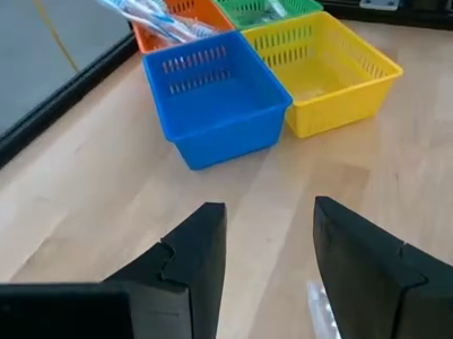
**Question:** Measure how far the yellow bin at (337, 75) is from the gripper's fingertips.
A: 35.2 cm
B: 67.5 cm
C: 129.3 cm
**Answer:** A: 35.2 cm

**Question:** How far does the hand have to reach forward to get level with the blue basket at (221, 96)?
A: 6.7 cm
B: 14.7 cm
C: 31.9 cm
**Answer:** C: 31.9 cm

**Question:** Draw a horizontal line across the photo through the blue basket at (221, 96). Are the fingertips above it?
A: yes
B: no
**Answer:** B: no

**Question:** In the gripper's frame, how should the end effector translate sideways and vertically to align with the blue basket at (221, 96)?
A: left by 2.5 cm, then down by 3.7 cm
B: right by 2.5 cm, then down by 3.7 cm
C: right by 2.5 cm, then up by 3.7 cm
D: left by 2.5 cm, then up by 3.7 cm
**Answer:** A: left by 2.5 cm, then down by 3.7 cm

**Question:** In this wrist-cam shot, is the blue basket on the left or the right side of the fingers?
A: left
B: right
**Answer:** A: left

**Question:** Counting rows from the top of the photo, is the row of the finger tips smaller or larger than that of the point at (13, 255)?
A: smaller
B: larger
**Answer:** A: smaller

